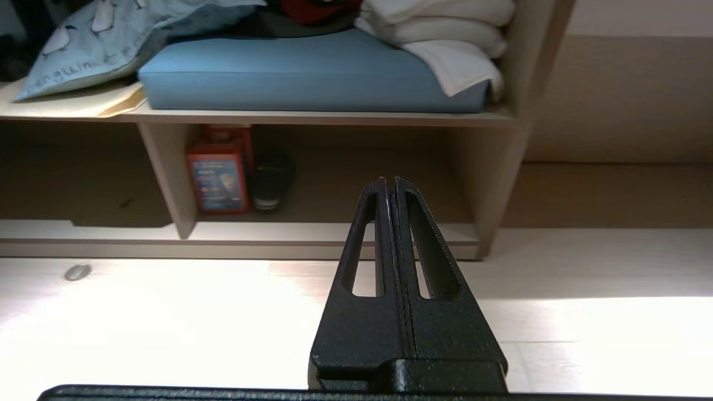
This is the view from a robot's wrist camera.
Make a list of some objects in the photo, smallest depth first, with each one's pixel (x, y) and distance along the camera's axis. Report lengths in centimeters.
white folded blanket: [458, 66]; 72.8 cm
blue foam cushion: [352, 70]; 73.4 cm
blue penguin pillow: [105, 40]; 78.7 cm
white folded blanket: [486, 36]; 80.2 cm
red box: [219, 167]; 94.8 cm
small metal disc: [76, 273]; 95.2 cm
wooden shelf unit: [465, 166]; 108.4 cm

